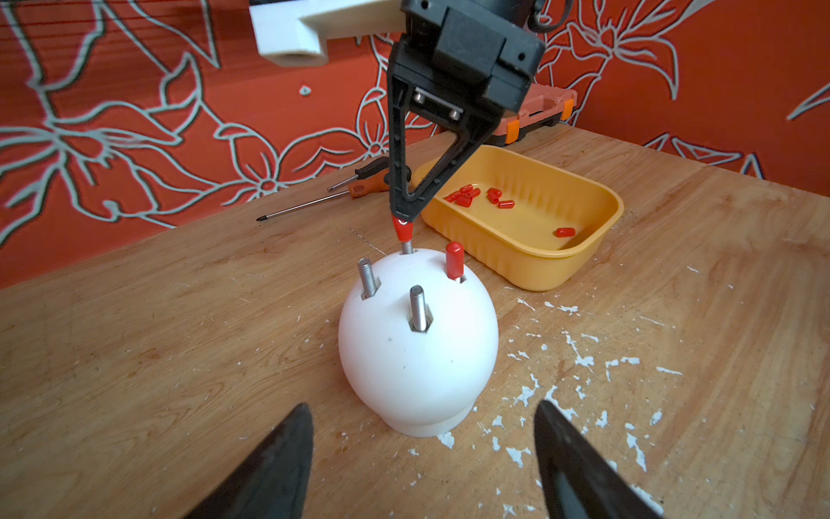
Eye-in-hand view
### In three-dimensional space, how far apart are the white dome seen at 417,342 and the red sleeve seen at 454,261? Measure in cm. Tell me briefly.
Close to 5.4 cm.

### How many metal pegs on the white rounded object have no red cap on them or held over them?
Two

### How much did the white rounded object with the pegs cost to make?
The photo can't show what it cost to make, so I can't tell.

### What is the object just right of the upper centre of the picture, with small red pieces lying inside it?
A yellow plastic container

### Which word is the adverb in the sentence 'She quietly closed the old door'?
Quietly

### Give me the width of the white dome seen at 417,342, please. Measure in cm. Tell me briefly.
The white dome seen at 417,342: about 11.1 cm.

